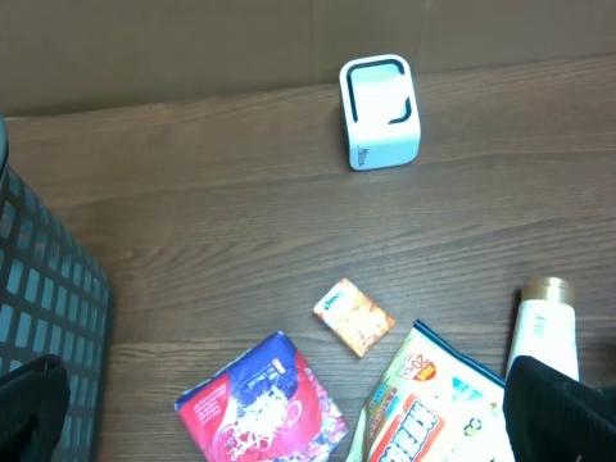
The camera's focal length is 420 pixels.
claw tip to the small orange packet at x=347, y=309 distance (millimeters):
378
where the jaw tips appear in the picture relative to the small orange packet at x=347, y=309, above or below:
below
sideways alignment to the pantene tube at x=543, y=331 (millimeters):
269 right
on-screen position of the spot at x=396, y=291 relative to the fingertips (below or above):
above
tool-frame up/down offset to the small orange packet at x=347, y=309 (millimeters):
208 down
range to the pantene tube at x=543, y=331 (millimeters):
419
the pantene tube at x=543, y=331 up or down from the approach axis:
down
